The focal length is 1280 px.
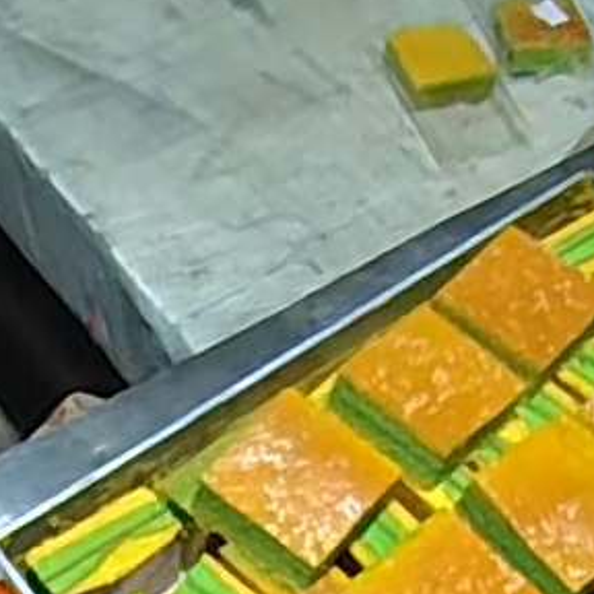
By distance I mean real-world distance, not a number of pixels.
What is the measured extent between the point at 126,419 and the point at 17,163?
1.163ft

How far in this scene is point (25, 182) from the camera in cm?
105.5

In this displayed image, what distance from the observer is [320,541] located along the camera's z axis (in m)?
0.602

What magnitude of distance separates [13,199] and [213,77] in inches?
7.93

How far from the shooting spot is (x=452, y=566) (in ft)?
1.960

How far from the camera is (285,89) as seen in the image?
111.3cm

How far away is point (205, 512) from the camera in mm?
637

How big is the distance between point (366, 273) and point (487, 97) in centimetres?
32.8

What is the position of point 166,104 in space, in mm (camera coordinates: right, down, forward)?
(-111, -162, 1094)

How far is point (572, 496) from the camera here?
62.5cm

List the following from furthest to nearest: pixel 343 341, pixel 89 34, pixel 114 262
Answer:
1. pixel 89 34
2. pixel 114 262
3. pixel 343 341

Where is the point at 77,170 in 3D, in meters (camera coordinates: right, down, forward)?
(-0.175, -0.100, 1.021)

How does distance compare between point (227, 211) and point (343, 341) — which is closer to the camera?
point (343, 341)

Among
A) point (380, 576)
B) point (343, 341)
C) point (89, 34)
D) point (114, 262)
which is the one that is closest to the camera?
point (380, 576)

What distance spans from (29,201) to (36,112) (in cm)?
7.3

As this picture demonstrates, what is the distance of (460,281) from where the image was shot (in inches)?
28.02

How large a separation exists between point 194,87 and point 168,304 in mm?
253

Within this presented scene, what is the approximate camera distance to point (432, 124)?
1.105 m

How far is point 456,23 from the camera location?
120.4 centimetres

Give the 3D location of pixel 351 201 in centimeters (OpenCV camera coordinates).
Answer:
(4.3, -7.5, 103.0)

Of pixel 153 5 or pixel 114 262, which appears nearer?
pixel 114 262

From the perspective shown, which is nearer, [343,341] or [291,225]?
[343,341]
